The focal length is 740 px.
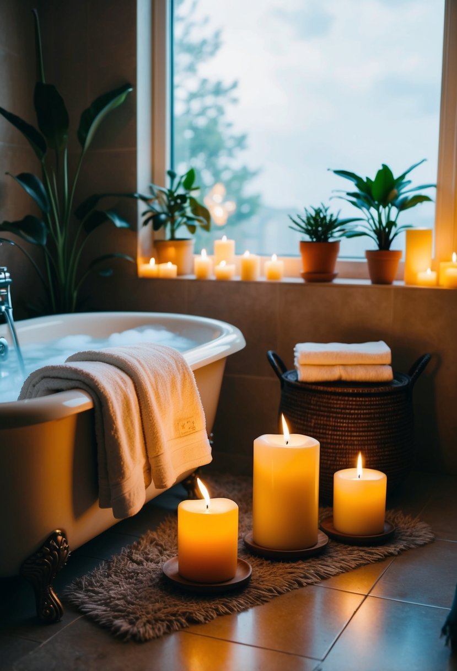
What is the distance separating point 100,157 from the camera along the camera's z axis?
3.33 metres

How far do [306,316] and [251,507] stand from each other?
33.9 inches

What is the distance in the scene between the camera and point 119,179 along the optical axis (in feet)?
10.8

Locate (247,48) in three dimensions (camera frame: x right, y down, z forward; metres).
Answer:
(0.08, -1.26, 3.27)

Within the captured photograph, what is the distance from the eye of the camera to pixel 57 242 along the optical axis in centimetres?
311

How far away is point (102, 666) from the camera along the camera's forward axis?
157cm

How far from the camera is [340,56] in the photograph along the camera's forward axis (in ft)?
10.2

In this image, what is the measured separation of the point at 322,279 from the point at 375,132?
660mm

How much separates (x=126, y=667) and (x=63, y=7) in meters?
2.81

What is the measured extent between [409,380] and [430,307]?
381 millimetres

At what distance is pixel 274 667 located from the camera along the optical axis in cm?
156

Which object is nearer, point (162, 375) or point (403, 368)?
point (162, 375)

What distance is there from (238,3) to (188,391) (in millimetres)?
1993

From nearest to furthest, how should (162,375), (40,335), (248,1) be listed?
(162,375)
(40,335)
(248,1)

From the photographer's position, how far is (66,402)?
5.34 feet

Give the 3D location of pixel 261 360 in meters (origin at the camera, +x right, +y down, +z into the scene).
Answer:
(0.14, 0.10, 3.09)

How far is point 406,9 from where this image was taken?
9.72ft

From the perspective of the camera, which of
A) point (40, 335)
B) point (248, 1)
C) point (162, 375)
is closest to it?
point (162, 375)

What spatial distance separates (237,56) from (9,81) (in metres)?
0.99

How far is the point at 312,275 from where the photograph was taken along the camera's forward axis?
9.87ft

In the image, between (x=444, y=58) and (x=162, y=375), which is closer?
(x=162, y=375)

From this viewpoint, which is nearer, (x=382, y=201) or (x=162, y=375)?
(x=162, y=375)

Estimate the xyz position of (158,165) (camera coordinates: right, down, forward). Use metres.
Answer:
(-0.32, -0.78, 3.40)
